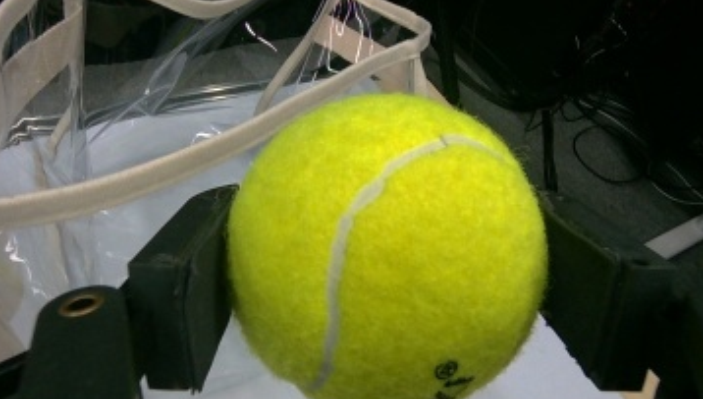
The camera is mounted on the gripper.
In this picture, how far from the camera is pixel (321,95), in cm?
18.5
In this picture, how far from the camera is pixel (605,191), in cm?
143.9
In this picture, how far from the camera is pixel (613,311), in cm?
6.7
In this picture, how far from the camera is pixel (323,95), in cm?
18.6
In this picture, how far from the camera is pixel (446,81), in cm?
147.8
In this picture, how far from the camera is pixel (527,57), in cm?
147.3
